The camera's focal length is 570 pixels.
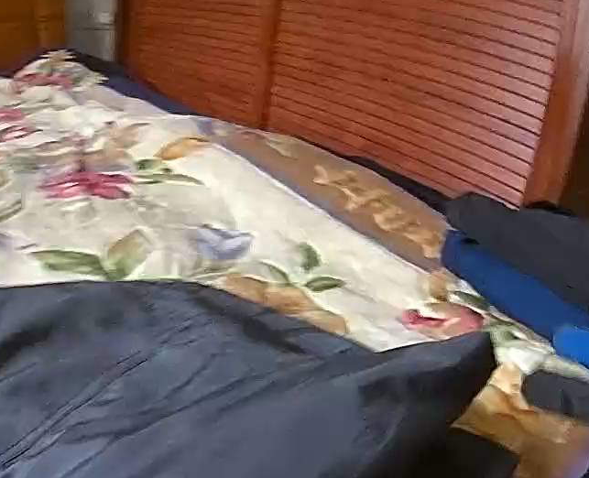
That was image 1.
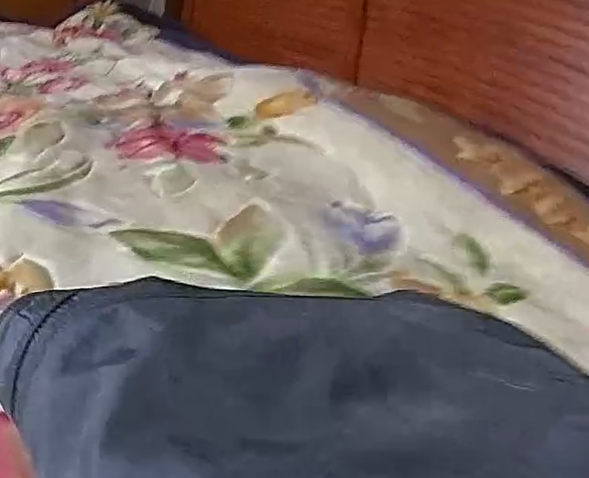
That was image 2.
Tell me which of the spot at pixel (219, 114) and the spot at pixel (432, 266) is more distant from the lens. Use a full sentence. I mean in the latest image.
Measured from the camera, the farther of the spot at pixel (219, 114) and the spot at pixel (432, 266) is the spot at pixel (219, 114).
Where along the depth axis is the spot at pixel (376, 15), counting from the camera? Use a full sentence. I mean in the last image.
In camera coordinates, the spot at pixel (376, 15) has a depth of 1.1 metres.
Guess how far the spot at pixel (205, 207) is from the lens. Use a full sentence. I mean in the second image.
From the lens, the spot at pixel (205, 207) is about 0.5 metres away.
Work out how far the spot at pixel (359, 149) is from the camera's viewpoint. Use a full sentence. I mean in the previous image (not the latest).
The distance from the camera to the spot at pixel (359, 149) is 1.1 metres.
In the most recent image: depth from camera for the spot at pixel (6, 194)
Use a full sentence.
Along the camera's viewing axis, the spot at pixel (6, 194) is 0.5 metres out.
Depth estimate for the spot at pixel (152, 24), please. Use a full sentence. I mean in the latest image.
The depth at the spot at pixel (152, 24) is 1.5 metres.
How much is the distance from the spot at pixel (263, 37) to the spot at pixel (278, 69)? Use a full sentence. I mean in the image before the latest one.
The spot at pixel (263, 37) and the spot at pixel (278, 69) are 0.1 metres apart.
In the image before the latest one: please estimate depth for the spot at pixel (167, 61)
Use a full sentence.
The estimated depth of the spot at pixel (167, 61) from the camera is 1.6 metres.
